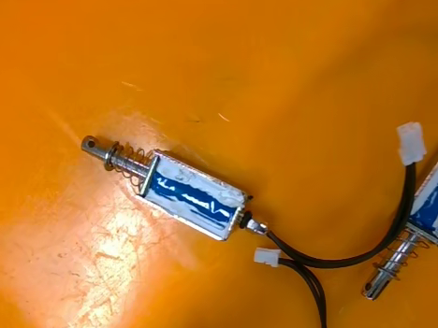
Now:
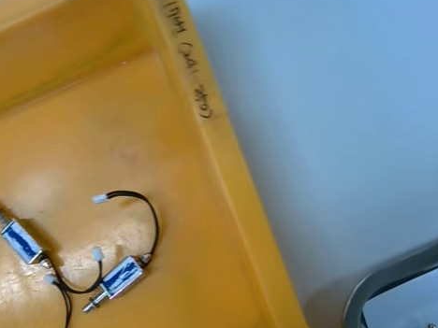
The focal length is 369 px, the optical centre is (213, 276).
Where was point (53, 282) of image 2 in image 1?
[280, 260]
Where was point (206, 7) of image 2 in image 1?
out of view
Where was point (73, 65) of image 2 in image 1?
out of view
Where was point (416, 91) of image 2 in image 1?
out of view
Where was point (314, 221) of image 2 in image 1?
out of view
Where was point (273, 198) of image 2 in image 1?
out of view
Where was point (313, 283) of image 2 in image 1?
out of view
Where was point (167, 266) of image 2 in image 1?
out of view
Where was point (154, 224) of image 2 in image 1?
out of view
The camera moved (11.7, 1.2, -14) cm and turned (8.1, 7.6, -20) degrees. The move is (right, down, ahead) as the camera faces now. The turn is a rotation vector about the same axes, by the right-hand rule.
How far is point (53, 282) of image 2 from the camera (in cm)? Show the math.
Match in image 1: (280, 260)
Lens distortion: small
With the camera's turn undone = (280, 260) rotated by (-8.1, -7.6, 20) degrees = (224, 326)
Disparity in x = 224 − 53 = 171 px
Pixels from centre = 224 − 213 = 11 px
Depth = (focal length × move right − pixels from centre × move ahead) / disparity = (369 × 11.7 − 11 × (-14)) / 171 = (4317.3 − (-154)) / 171 = 4471.3 / 171 = 26.1 cm
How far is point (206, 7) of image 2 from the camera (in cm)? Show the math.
Match in image 1: out of view, so can't triangulate
Depth ≈ 24.2 cm
